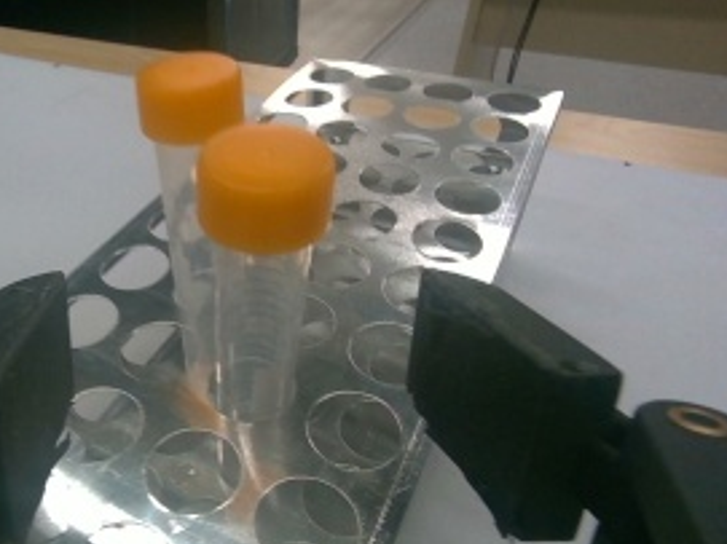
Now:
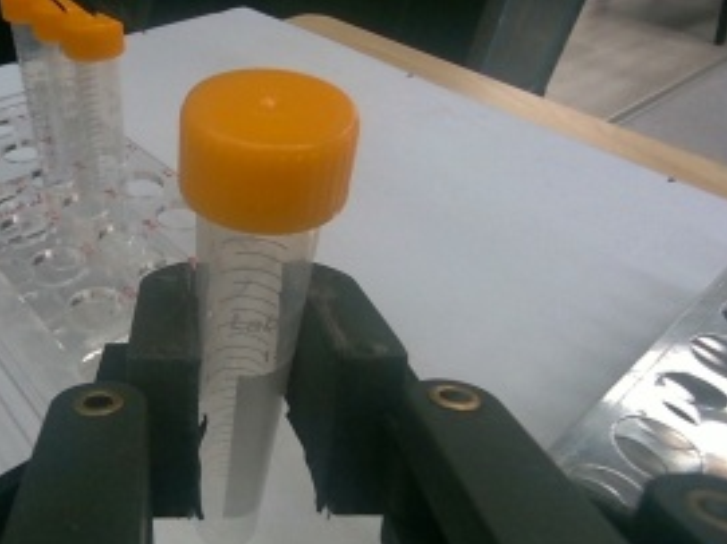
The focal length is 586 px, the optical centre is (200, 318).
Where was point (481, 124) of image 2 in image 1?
[124, 95]
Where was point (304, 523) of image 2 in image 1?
out of view
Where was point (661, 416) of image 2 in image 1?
hidden
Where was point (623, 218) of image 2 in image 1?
hidden
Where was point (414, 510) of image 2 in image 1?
on the gripper
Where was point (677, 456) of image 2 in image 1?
hidden
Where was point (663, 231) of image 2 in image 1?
hidden
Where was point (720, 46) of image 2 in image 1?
out of view
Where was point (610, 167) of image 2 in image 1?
hidden
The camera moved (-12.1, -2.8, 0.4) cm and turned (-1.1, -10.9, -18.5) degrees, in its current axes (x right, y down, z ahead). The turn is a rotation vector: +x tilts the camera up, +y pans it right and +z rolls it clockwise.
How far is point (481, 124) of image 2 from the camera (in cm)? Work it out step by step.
Match in image 1: (124, 95)
Lens distortion: small
Corrected for the turn = (124, 95) rotated by (1.1, 10.9, 18.5) degrees = (311, 86)
Parallax in x = 311 − 481 = -170 px
Pixels from centre = 311 − 200 = 111 px
Depth = (focal length × move right − pixels from centre × move ahead) / parallax = (586 × (-12.1) − 111 × 0.4) / (-170) = (-7090.6 − 44.4) / (-170) = -7135 / (-170) = 42.0 cm
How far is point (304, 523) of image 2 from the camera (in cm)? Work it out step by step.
Match in image 1: out of view, so can't triangulate
Depth by eye ≈ 19.8 cm
